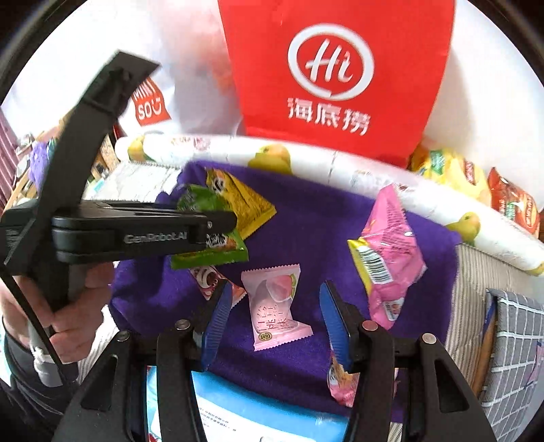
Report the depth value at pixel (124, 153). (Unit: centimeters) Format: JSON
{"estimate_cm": 29.4}
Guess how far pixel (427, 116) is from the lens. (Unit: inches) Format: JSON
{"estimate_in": 5.9}
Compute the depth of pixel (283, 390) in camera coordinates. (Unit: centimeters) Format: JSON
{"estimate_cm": 12.7}
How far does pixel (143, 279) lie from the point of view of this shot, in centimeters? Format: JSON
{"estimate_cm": 18.9}
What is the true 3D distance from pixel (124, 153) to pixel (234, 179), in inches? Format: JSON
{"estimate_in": 10.6}
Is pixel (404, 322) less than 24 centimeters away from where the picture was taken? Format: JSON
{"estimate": true}
